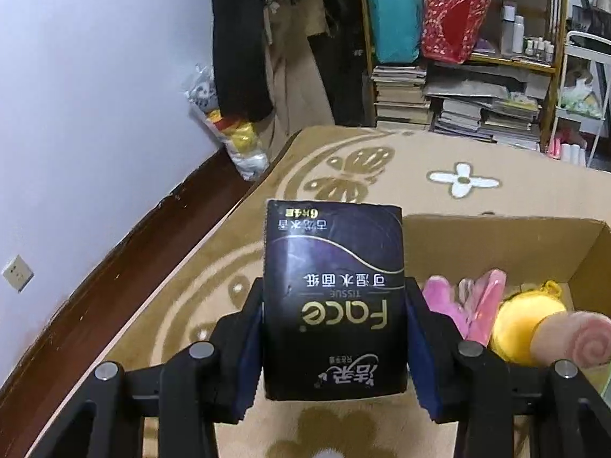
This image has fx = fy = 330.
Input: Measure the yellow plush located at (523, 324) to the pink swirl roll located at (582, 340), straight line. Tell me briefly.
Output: Around 69 mm.
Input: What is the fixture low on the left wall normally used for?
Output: Plugging in electrical devices
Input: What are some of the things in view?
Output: A tissue pack, soft toys, an open box, stacked papers, shelves and hanging clothes
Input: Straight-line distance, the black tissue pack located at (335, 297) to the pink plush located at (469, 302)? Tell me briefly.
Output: Somewhere around 261 mm.
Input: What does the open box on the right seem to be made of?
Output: It seems to be made of cardboard.
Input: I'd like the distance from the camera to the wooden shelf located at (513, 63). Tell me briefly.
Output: That's 941 mm.
